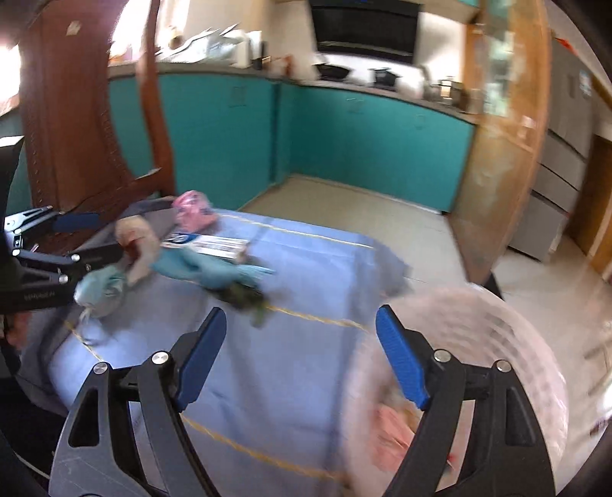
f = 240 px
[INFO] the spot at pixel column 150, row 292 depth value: 24.9 cm
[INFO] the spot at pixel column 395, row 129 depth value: 134.3 cm
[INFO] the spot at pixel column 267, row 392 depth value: 16.9 cm
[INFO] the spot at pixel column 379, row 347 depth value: 15.9 cm
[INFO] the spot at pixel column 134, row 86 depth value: 39.7 cm
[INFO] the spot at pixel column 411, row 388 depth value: 6.4 cm
